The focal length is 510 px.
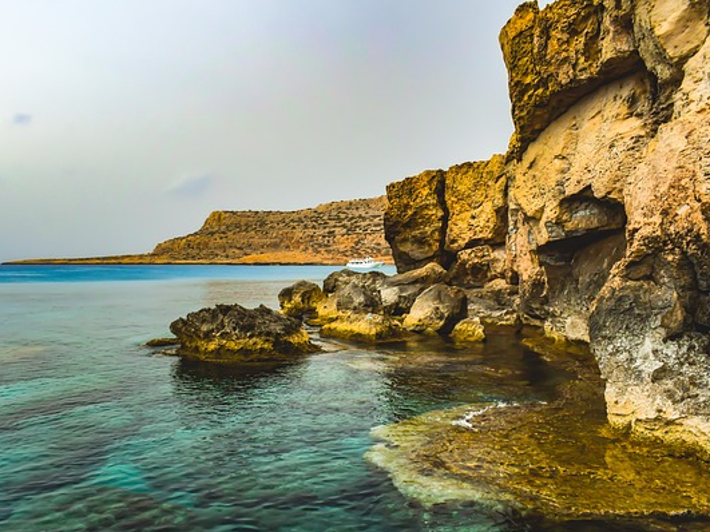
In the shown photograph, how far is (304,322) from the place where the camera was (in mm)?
37099

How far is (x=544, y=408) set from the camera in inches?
555

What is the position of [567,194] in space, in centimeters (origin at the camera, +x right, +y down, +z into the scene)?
(852, -286, 2024)

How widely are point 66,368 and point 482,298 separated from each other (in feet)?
83.7

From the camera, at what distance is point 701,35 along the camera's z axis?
494 inches

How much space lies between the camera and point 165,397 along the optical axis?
1673cm

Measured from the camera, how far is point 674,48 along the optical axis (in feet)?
43.6

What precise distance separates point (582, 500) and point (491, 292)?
2855 cm

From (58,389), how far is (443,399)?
13.3 meters

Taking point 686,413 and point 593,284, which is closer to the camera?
point 686,413

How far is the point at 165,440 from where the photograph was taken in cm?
1268

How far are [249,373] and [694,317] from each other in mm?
15165

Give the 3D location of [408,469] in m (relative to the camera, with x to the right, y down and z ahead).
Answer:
(1.10, 4.17, 10.37)

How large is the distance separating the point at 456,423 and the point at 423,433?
3.84 ft

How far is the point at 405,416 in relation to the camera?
14.2 metres

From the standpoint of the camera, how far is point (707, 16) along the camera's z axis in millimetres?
12210

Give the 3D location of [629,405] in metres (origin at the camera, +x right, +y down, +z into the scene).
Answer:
(6.16, 3.14, 11.29)

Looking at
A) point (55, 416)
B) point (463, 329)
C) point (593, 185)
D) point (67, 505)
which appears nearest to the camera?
point (67, 505)

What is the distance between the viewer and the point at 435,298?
30805mm

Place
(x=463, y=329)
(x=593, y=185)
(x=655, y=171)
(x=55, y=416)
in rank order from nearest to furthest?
(x=655, y=171), (x=55, y=416), (x=593, y=185), (x=463, y=329)

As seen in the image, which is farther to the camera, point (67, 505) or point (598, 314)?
point (598, 314)

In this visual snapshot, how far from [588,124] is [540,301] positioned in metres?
11.7

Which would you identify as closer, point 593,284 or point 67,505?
point 67,505
